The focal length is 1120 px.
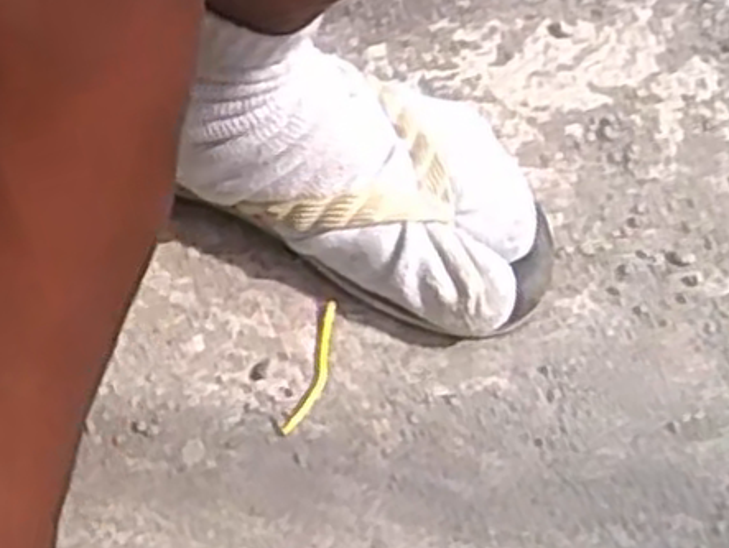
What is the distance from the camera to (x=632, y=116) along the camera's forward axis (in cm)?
58.8

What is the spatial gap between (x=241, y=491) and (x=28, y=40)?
0.251 meters

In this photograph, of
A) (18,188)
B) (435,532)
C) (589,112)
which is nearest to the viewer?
(18,188)

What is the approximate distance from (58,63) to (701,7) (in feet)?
1.497

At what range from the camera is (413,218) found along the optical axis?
496 mm

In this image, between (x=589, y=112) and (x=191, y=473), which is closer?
(x=191, y=473)

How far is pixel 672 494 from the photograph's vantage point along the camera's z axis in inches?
18.50

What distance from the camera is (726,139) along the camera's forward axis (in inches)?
22.76

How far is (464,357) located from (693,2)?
0.262 m

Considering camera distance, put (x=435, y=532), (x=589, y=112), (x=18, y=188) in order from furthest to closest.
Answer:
(x=589, y=112), (x=435, y=532), (x=18, y=188)

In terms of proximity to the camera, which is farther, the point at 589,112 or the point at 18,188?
the point at 589,112

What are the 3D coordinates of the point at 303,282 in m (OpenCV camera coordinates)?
(-0.029, 0.004, 0.525)

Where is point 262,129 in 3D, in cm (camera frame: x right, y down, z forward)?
(-4.4, -6.2, 48.5)

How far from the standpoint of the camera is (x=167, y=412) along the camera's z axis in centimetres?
48.7

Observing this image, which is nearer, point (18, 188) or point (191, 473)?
point (18, 188)

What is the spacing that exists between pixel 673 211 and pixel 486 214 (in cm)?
10.8

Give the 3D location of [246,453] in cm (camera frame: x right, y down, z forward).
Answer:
(-5.1, 7.8, 47.7)

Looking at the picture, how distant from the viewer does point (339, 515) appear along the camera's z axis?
0.461 m

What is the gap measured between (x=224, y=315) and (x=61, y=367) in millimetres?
223

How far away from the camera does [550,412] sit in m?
0.490

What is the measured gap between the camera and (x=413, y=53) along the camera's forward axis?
2.001 ft

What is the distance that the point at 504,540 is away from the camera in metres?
0.456

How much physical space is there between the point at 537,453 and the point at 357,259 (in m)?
0.115
